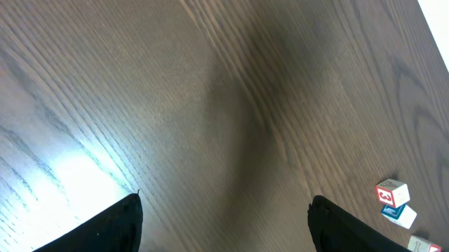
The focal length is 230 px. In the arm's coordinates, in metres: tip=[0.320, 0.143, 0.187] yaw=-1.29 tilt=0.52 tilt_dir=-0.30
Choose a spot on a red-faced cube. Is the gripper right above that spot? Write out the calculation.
Red-faced cube: pixel (391, 194)
Where the gripper would land: (178, 148)
Gap right in the picture ≈ 0.322 m
Gap up in the picture ≈ -0.077 m
Picture right, in the arm's axes = (cos(yaw), sin(yaw)) = (cos(-1.29), sin(-1.29)) = (0.277, -0.961)
Picture up, in the arm's axes = (-sin(yaw), cos(yaw)) = (0.961, 0.277)
Move = gap right × picture right + gap up × picture up = 0.322 × (0.277, -0.961) + (-0.077) × (0.961, 0.277) = (0.015, -0.331) m
Target = tip + move = (0.320, 0.143) + (0.015, -0.331) = (0.335, -0.188) m
Length of the move = √(0.015² + (-0.331)²) = 0.331 m
Lined up (within 0.02 m)? 0.331 ≥ 0.02, so no
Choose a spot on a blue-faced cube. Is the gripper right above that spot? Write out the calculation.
Blue-faced cube: pixel (399, 214)
Where the gripper would land: (178, 148)
Gap right in the picture ≈ 0.338 m
Gap up in the picture ≈ -0.110 m
Picture right, in the arm's axes = (cos(yaw), sin(yaw)) = (cos(-1.29), sin(-1.29)) = (0.277, -0.961)
Picture up, in the arm's axes = (-sin(yaw), cos(yaw)) = (0.961, 0.277)
Move = gap right × picture right + gap up × picture up = 0.338 × (0.277, -0.961) + (-0.110) × (0.961, 0.277) = (-0.012, -0.355) m
Target = tip + move = (0.320, 0.143) + (-0.012, -0.355) = (0.308, -0.212) m
Length of the move = √((-0.012)² + (-0.355)²) = 0.355 m
Lined up (within 0.02 m)? 0.355 ≥ 0.02, so no
